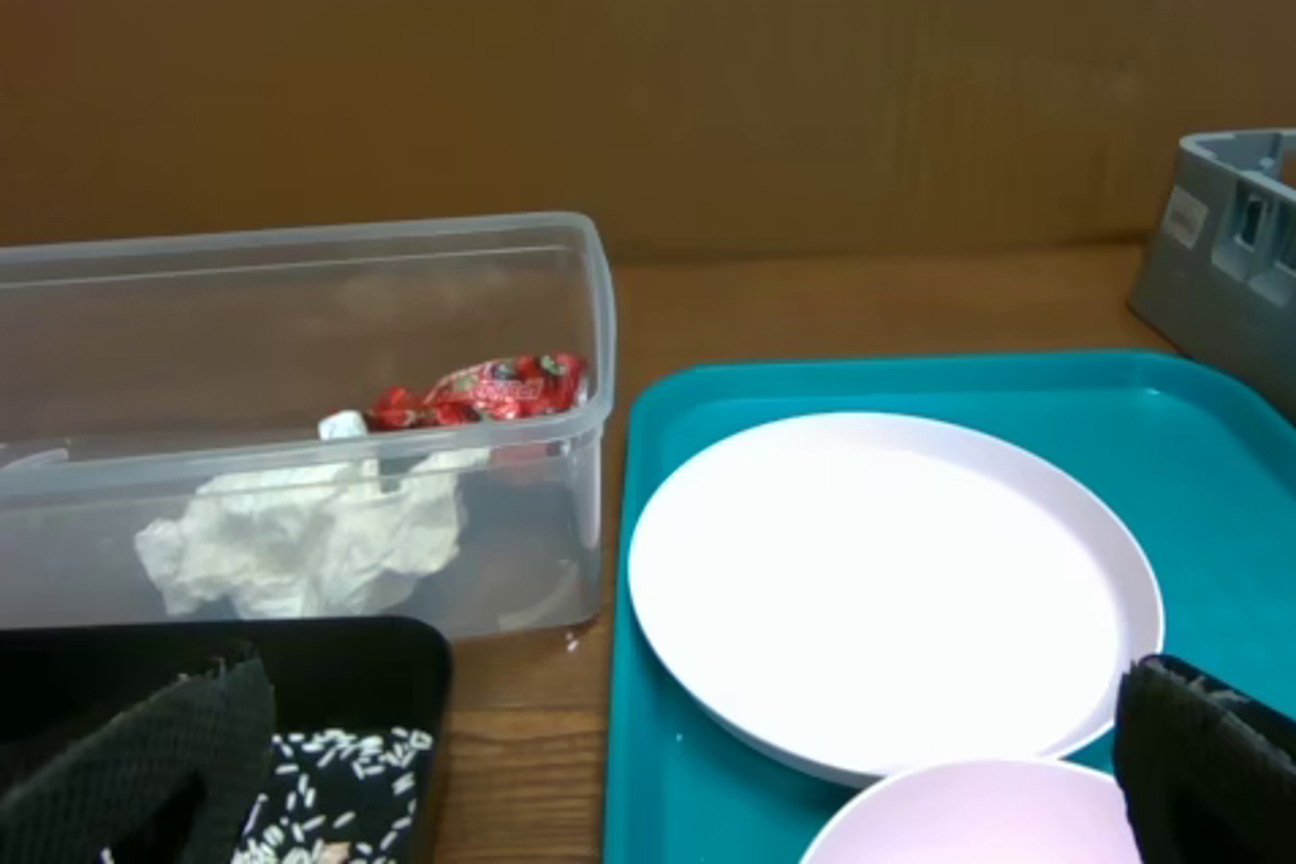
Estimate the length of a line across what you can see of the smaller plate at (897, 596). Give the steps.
Real size ≈ 18.3 cm
Edge pixels: (641, 628), (1141, 556)
Apparent size = √((1141 − 641)² + (628 − 556)²) = 505 px
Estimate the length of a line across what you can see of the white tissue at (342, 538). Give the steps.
Real size ≈ 9.6 cm
Edge pixels: (140, 557), (457, 528)
Apparent size = √((457 − 140)² + (557 − 528)²) = 318 px
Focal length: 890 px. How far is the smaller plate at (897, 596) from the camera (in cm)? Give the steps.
Depth = focal length × real size / apparent size = 890 × 18.3 / 505 = 32.3 cm
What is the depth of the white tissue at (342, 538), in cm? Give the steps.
Depth = focal length × real size / apparent size = 890 × 9.6 / 318 = 26.9 cm
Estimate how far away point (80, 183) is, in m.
0.59
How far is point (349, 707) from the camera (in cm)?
28.5
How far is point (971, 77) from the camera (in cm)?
56.5
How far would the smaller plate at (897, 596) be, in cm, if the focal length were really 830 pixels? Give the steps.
Depth = focal length × real size / apparent size = 830 × 18.3 / 505 = 30.1 cm
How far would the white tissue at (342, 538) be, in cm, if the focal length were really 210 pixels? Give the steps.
Depth = focal length × real size / apparent size = 210 × 9.6 / 318 = 6.3 cm
